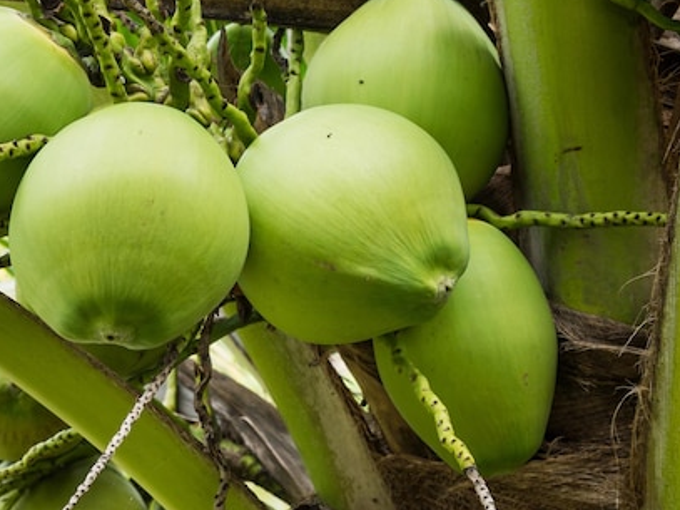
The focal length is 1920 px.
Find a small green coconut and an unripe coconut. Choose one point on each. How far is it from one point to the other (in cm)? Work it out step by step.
Small green coconut: pixel (350, 224), depth ~ 147.8 cm
Unripe coconut: pixel (482, 357), depth ~ 159.6 cm
Offset in the image plane ~ 15.9 cm
Depth offset = 159.6 - 147.8 = 11.8 cm
Straight-line distance = sqrt(offset in the image plane**2 + depth offset**2) = sqrt(15.9**2 + 11.8**2) = 19.8 cm
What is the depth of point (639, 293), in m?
1.733
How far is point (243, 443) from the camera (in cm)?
211.5
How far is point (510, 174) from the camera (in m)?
1.817
